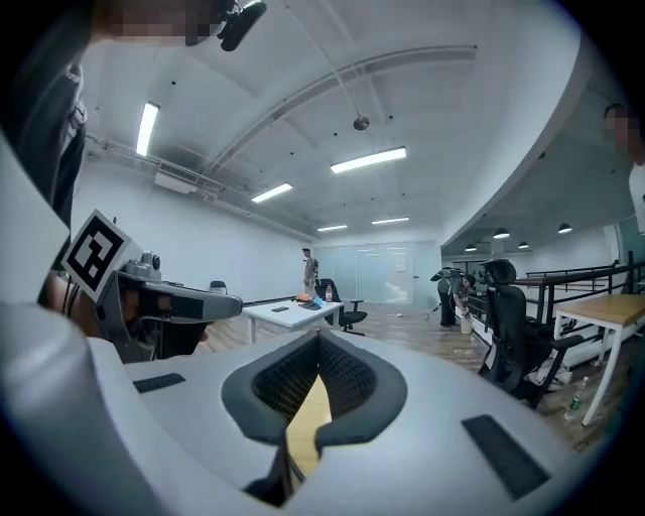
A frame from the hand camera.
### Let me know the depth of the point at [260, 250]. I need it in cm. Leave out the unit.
505

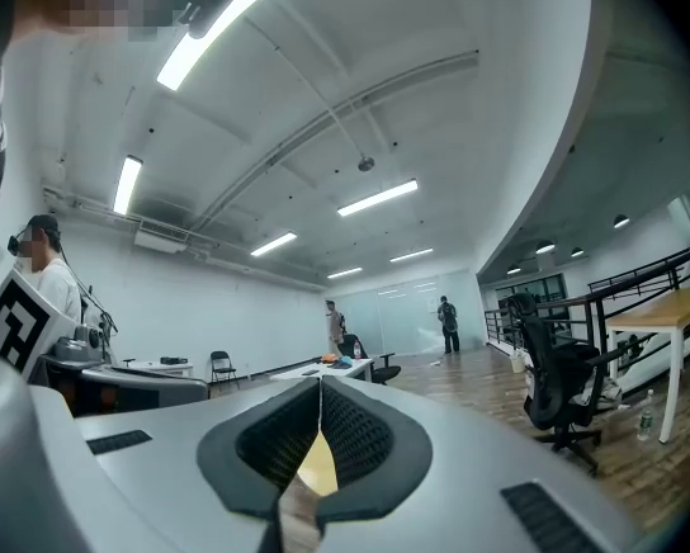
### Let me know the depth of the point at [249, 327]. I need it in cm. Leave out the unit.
458

